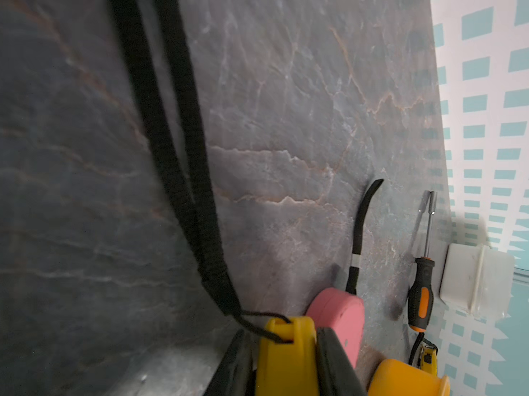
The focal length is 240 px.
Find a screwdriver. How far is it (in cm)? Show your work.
Position in the image: (421, 296)
Opposite edges: (416, 331), (434, 191)
Size in pixels = sqrt((434 - 416)^2 + (331 - 191)^2) = 141 px
Actual size: about 19.8 cm
Distance = focal length * actual size / size in pixels = 240 * 19.8 / 141 = 33.7 cm
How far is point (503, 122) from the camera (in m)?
0.381
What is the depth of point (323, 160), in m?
0.149
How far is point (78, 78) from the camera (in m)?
0.061
